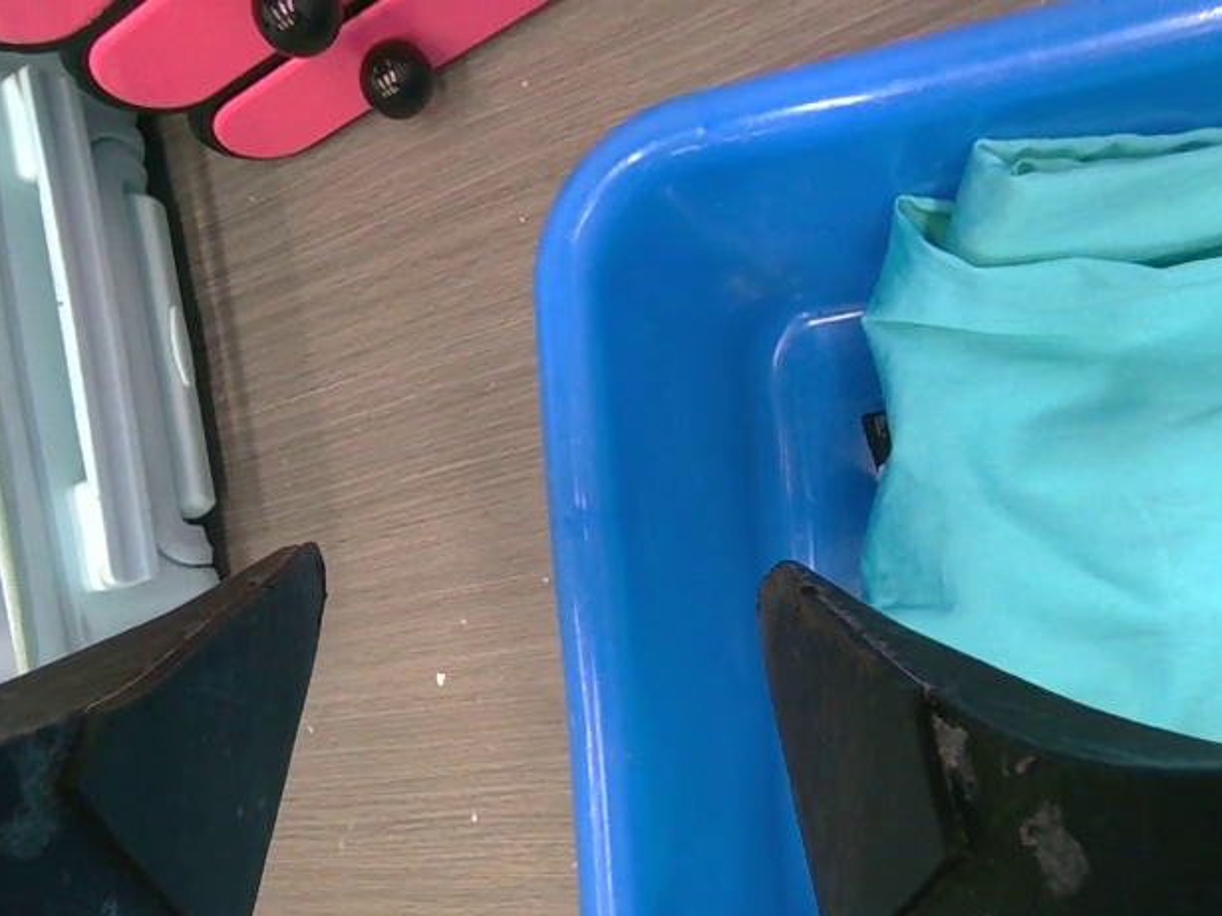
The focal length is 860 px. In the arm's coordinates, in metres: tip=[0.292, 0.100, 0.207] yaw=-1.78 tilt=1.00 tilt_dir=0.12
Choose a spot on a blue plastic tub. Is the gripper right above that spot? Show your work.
Blue plastic tub: pixel (714, 237)
Spot straight below the gripper: (774, 542)
Gap right in the image ~ 0.002 m
Gap up in the image ~ 0.089 m
Image right, in the arm's axes = (cos(yaw), sin(yaw)) = (cos(-1.78), sin(-1.78)) = (-0.208, -0.978)
Image up, in the arm's axes = (-sin(yaw), cos(yaw)) = (0.978, -0.208)
Move = gap right * image right + gap up * image up = 0.002 * (-0.208, -0.978) + 0.089 * (0.978, -0.208) = (0.087, -0.020) m
Target = tip + move = (0.292, 0.100) + (0.087, -0.020) = (0.379, 0.080) m
Length of the move = sqrt(0.087**2 + (-0.020)**2) = 0.089 m
Lined up (within 0.02 m)? 0.089 >= 0.02, so no
